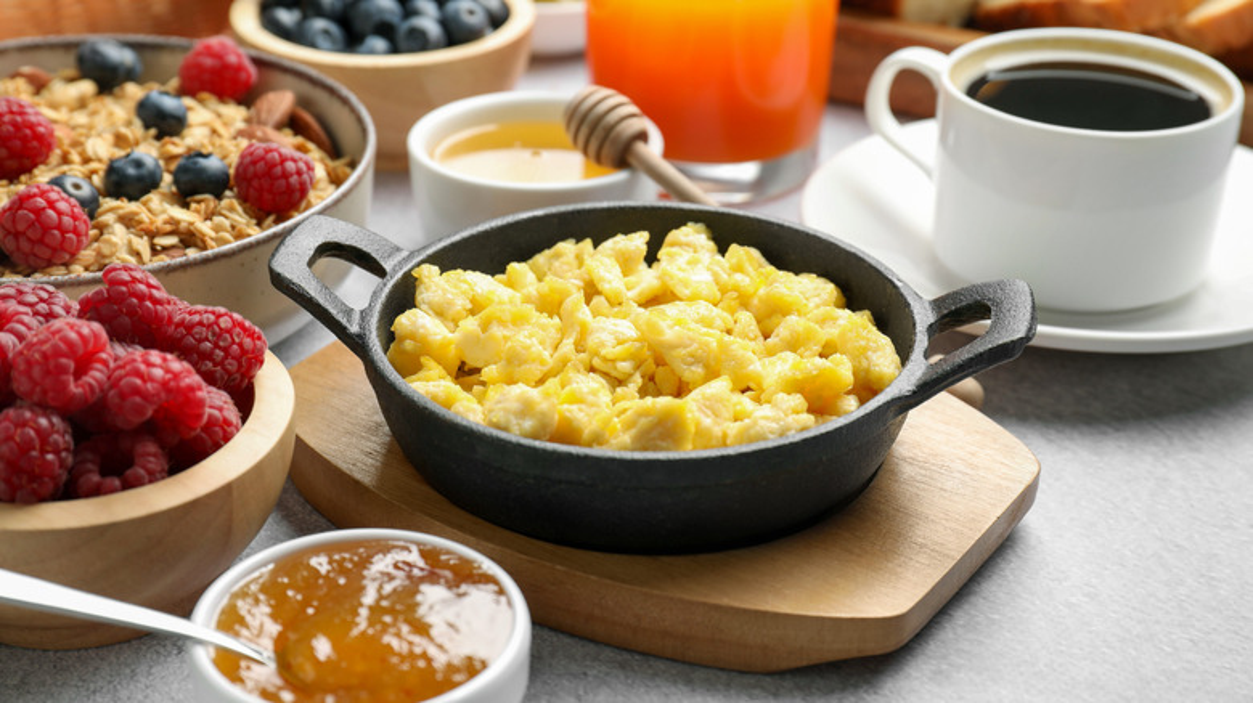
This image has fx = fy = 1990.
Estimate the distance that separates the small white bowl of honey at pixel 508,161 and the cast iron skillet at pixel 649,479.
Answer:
The direct distance between the small white bowl of honey at pixel 508,161 and the cast iron skillet at pixel 649,479 works out to 9.1 in.
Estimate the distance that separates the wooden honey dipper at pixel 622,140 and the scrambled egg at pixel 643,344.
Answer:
The direct distance between the wooden honey dipper at pixel 622,140 and the scrambled egg at pixel 643,344 works out to 5.5 in.
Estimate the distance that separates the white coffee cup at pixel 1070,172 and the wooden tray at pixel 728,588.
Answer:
The direct distance between the white coffee cup at pixel 1070,172 and the wooden tray at pixel 728,588 works out to 7.3 in.
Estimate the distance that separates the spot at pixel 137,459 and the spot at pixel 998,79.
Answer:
The direct distance between the spot at pixel 137,459 and the spot at pixel 998,79 works out to 12.0 in.
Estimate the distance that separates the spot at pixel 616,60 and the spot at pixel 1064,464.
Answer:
The direct distance between the spot at pixel 616,60 and the spot at pixel 1064,464 works out to 9.2 in.
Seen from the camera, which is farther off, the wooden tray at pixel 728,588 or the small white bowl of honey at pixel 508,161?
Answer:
Measured from the camera, the farther of the wooden tray at pixel 728,588 and the small white bowl of honey at pixel 508,161 is the small white bowl of honey.
